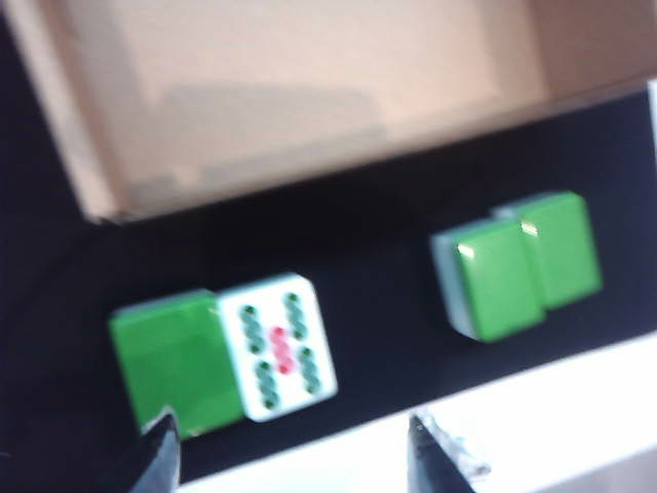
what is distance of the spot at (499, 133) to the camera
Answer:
Approx. 21.6 centimeters
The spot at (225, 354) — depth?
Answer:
Approx. 15.8 centimeters
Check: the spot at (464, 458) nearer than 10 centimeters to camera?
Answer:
No
